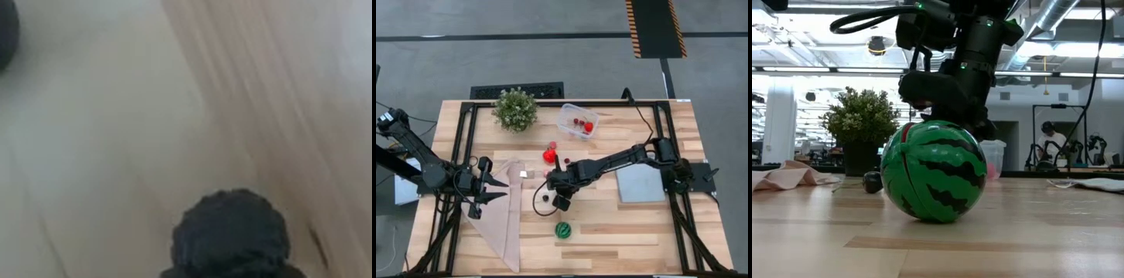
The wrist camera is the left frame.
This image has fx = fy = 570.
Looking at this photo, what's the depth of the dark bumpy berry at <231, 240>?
10.5 cm
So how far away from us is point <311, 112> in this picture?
12.0 cm
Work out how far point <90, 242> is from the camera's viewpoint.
12.4 cm
